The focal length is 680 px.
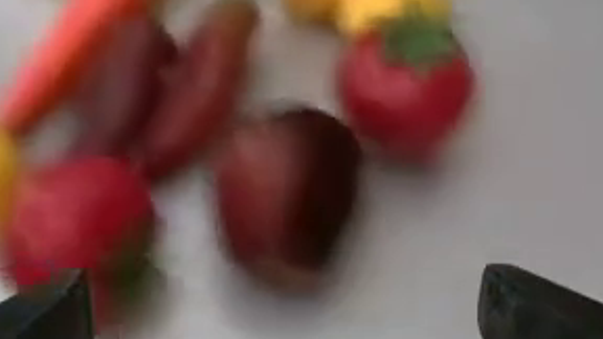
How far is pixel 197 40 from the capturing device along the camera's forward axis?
345 mm

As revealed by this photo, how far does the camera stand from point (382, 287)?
311 millimetres

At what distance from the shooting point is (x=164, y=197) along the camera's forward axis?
328mm

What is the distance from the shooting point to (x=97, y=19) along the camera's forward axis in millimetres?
353

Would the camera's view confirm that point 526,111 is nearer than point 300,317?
No

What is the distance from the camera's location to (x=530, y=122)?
0.38 meters

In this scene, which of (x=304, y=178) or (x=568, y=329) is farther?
(x=304, y=178)

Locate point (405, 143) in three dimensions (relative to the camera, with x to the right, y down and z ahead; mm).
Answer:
(47, -12, 321)

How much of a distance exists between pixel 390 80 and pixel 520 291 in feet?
0.73

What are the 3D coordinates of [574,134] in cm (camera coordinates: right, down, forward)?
(14.4, -1.8, 37.9)

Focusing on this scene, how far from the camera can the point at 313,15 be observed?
39.8 centimetres

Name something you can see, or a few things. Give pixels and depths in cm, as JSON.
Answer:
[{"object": "red round fruit", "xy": [76, 214], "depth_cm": 24.3}]

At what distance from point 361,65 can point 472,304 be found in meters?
0.12

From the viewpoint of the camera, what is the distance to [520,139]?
0.37 m

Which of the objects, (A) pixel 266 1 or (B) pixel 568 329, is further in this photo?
(A) pixel 266 1

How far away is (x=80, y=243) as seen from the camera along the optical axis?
9.48 inches

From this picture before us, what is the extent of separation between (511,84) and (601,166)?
0.217 ft

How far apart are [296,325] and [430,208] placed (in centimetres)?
9.3
